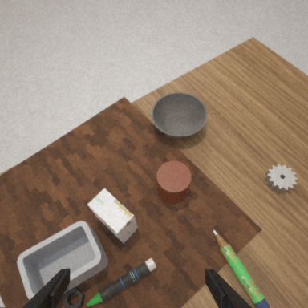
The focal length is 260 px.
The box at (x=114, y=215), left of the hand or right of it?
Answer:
left
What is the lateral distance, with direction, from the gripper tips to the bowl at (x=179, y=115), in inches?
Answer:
right 3.3
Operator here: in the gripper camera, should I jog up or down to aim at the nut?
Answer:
down
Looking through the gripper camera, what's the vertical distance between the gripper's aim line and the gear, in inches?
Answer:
up 1.0
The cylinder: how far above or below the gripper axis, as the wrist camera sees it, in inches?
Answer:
up 0.9
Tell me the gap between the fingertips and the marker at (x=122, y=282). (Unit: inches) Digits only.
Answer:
10.7
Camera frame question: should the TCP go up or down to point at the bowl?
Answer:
up
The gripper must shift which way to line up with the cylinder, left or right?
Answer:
right
